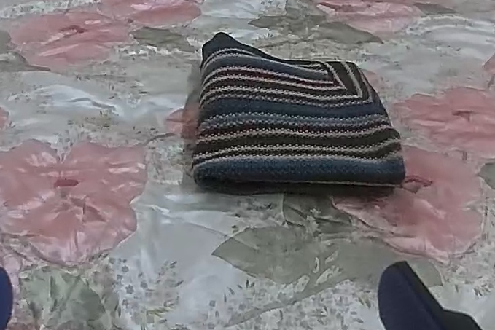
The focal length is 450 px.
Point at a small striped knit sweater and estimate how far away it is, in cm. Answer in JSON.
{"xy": [275, 122], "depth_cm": 54.0}
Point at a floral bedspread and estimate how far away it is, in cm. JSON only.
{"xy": [20, 132], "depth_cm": 57.3}
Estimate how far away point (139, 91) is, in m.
0.65
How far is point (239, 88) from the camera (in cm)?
58.6
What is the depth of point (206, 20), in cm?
81.9
